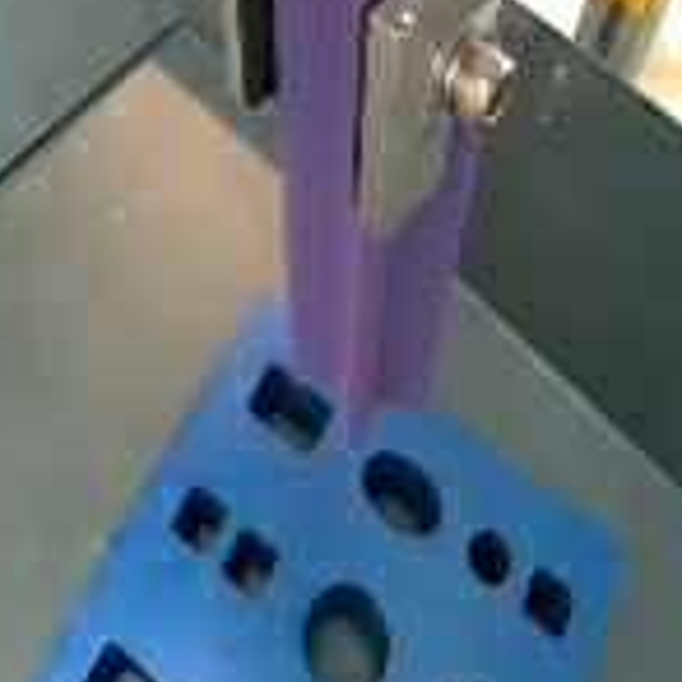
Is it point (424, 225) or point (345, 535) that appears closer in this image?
point (424, 225)

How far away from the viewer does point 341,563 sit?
381 mm

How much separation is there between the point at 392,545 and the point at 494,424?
0.118 m

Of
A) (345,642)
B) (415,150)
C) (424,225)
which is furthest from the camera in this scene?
(345,642)

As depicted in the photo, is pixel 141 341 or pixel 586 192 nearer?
pixel 586 192

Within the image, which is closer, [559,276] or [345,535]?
[345,535]

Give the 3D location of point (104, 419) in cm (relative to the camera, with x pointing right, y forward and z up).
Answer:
(-15.0, 45.3, -3.7)

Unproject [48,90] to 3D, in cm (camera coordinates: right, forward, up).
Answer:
(-22.4, 53.1, 14.4)

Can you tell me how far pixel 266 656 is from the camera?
361 mm

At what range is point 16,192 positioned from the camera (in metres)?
0.513

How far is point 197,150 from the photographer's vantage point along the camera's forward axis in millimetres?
539

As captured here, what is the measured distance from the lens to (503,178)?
459 millimetres

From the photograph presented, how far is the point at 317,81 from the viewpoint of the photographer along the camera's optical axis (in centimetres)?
13.9

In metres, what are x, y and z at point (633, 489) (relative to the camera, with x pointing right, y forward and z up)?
(0.180, 0.464, -0.068)

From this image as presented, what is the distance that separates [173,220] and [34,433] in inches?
5.79

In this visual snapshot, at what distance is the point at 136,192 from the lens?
1.709 ft

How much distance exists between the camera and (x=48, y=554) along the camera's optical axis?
1.376ft

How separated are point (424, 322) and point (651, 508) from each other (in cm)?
32.5

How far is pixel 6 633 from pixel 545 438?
332 millimetres

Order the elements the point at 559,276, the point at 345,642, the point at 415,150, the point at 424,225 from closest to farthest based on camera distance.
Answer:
the point at 415,150
the point at 424,225
the point at 345,642
the point at 559,276

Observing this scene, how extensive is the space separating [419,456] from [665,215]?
16.8 cm

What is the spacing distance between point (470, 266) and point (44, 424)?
29.1 cm

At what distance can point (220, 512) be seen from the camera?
0.396 metres
